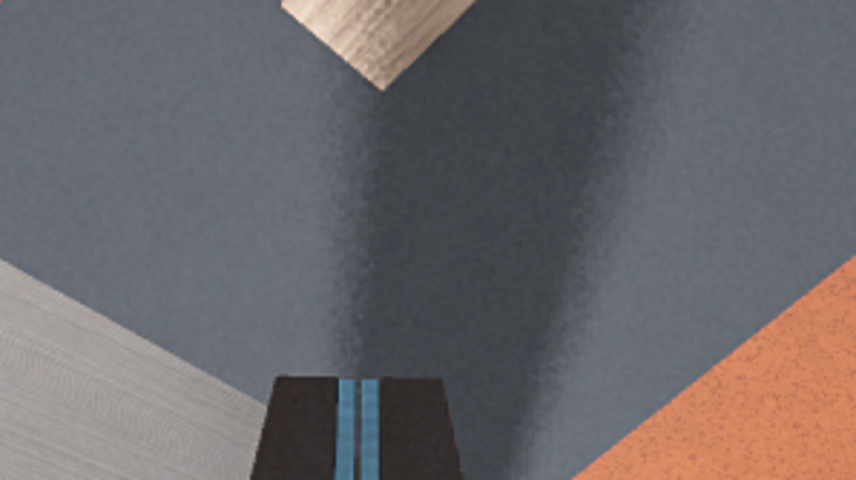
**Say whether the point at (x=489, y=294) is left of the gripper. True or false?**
false

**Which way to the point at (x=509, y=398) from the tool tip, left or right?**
Right, I think.

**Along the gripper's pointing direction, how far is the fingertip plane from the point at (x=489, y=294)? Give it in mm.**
About 229 mm along the axis.

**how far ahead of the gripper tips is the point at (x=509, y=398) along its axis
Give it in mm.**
Looks like 229 mm.

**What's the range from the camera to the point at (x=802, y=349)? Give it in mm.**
Depth: 412 mm.

